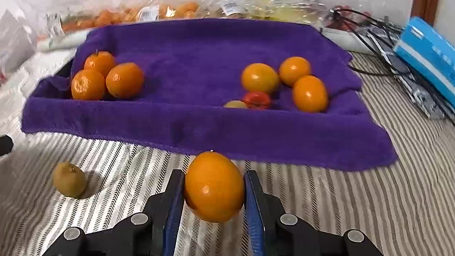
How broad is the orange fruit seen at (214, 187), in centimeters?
3.0
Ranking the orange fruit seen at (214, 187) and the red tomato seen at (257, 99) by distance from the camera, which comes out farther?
red tomato
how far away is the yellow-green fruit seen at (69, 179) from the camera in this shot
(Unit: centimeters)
13.7
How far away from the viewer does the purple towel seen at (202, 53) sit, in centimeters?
29.3
